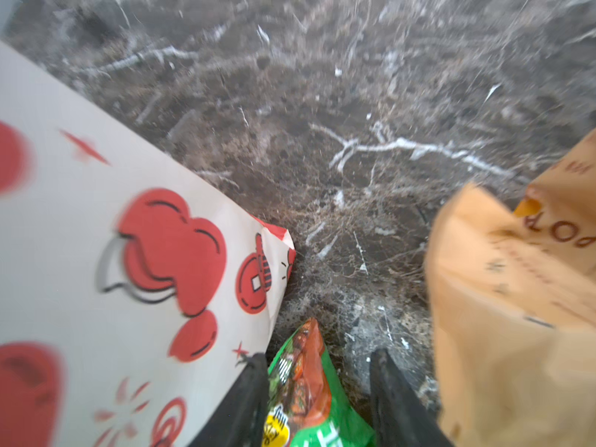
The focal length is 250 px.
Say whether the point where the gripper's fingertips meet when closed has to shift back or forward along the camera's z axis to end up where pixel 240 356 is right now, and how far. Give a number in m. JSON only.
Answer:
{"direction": "forward", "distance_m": 0.050}

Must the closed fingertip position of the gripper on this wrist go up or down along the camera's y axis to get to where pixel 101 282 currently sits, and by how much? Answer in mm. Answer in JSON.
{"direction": "up", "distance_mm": 33}

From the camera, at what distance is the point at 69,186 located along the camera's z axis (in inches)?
2.83

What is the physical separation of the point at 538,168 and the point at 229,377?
0.249 metres

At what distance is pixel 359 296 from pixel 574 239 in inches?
5.19

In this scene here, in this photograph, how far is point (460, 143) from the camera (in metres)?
0.193

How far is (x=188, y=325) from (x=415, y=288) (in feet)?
0.504

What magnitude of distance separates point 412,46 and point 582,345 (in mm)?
244

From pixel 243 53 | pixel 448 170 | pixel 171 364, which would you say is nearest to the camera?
pixel 171 364

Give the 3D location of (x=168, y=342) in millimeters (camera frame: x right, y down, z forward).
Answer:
(-50, 43, 103)

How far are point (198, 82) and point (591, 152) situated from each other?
338mm

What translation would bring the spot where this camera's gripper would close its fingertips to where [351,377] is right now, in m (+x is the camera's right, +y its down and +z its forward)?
(0.033, 0.059, 0.091)

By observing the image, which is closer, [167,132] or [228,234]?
[228,234]

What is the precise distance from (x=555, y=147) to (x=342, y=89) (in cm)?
17.8

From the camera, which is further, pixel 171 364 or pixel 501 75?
pixel 501 75

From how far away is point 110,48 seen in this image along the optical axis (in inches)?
14.05

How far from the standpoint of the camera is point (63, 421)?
0.241 feet

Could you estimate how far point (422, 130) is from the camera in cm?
20.5

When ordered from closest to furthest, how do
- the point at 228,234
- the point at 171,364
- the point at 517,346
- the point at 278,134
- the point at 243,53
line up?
the point at 517,346
the point at 171,364
the point at 228,234
the point at 278,134
the point at 243,53

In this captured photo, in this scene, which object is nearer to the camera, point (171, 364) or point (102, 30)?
point (171, 364)

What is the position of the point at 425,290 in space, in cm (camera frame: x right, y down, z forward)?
(9.7, 4.7, 18.1)

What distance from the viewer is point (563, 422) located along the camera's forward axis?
0.080 metres

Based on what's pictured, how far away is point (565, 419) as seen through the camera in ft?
0.260

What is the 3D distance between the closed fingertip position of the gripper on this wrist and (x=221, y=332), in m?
0.059

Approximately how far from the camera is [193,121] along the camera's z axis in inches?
11.24

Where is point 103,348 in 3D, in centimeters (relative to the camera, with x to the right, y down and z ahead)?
(-5.8, 3.5, 8.1)

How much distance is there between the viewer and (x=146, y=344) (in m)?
0.094
